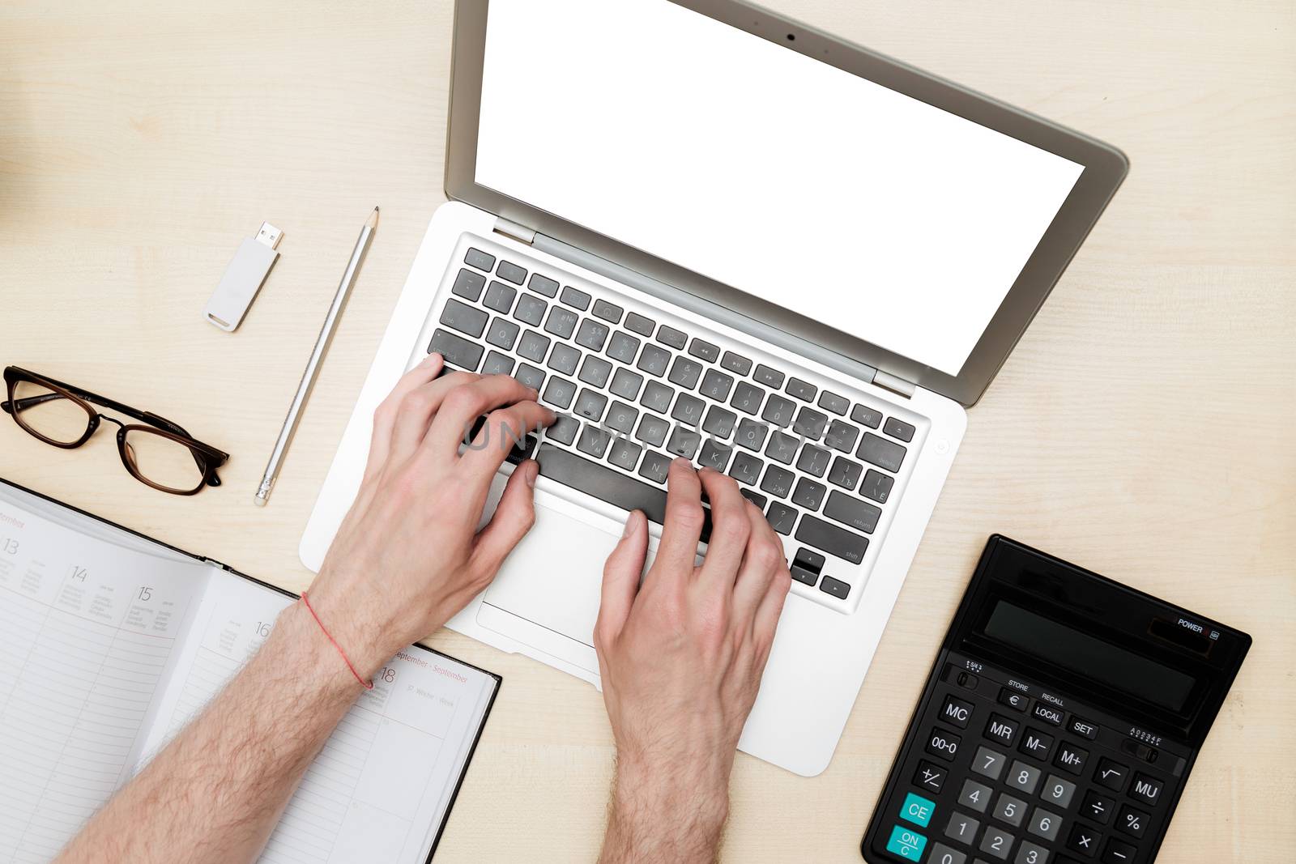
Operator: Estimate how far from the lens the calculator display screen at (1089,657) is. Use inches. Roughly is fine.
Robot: 21 in.
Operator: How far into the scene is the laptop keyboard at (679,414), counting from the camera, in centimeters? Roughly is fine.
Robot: 53 cm.
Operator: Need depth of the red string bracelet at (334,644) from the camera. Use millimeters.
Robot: 514 mm.
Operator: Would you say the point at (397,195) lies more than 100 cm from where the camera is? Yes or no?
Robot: No.
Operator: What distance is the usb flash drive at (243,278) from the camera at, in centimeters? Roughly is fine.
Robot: 55 cm.
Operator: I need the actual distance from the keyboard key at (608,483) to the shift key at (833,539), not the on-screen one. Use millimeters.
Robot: 132 mm.
